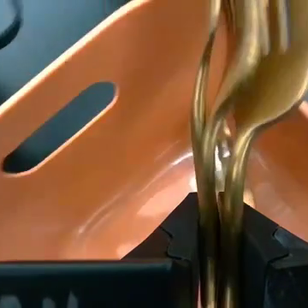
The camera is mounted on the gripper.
| point (103,18) depth from viewpoint | 18.3 centimetres |
| point (150,156) camera depth | 14.9 centimetres |
| point (30,59) to point (103,18) straight line | 5.5 centimetres |
